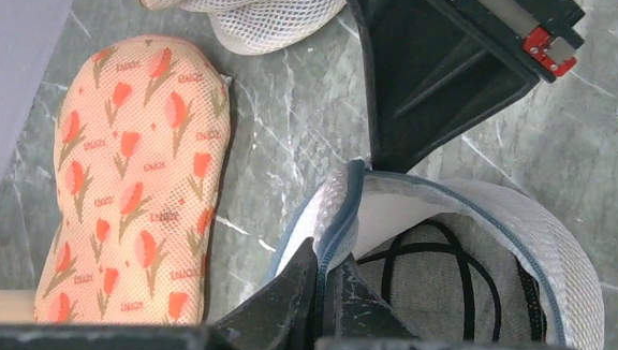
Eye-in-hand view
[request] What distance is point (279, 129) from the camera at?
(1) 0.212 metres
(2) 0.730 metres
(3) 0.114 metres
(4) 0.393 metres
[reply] (4) 0.393 metres
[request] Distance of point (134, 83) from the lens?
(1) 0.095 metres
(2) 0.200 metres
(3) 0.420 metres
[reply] (3) 0.420 metres
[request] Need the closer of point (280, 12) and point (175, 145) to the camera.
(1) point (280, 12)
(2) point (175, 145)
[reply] (1) point (280, 12)
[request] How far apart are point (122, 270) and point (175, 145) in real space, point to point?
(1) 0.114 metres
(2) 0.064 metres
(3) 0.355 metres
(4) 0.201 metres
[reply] (1) 0.114 metres
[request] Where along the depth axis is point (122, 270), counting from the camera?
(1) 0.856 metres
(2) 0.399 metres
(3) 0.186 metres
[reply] (2) 0.399 metres
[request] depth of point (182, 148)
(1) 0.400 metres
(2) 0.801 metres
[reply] (1) 0.400 metres
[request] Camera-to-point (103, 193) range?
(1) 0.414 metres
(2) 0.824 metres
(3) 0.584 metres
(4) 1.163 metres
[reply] (1) 0.414 metres
